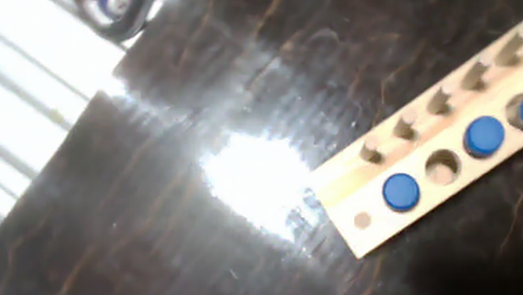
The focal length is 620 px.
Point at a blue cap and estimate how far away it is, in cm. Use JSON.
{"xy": [399, 187], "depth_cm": 34.7}
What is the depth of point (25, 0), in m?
0.460
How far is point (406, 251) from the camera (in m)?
0.457
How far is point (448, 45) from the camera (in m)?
0.458
